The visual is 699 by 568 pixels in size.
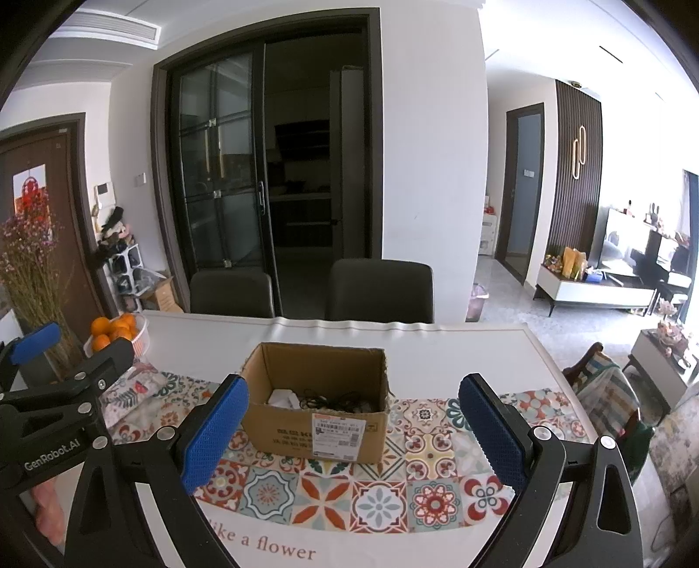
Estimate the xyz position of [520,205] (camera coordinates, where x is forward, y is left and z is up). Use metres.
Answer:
(2.971, -2.261, 1.296)

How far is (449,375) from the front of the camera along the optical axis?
1.977ft

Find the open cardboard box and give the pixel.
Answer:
[316,403]

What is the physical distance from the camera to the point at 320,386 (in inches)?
20.30

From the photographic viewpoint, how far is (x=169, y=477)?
4.8cm

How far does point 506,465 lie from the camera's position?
0.067 meters

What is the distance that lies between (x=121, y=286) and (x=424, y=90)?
253.3 cm

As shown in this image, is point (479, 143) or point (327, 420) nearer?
point (327, 420)

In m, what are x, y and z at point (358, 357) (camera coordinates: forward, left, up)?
(0.475, -0.009, -0.100)

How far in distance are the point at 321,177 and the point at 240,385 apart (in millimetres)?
3459

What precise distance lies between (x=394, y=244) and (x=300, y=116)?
83.69 inches

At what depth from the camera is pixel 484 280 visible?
284.8cm

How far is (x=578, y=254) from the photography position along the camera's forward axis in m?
1.831

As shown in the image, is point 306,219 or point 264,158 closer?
point 264,158

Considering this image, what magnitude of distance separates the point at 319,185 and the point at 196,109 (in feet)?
6.802

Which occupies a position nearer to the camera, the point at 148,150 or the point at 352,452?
the point at 352,452

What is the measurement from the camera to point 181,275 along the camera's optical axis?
5.926 feet

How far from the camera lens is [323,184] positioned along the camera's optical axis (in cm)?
319.6
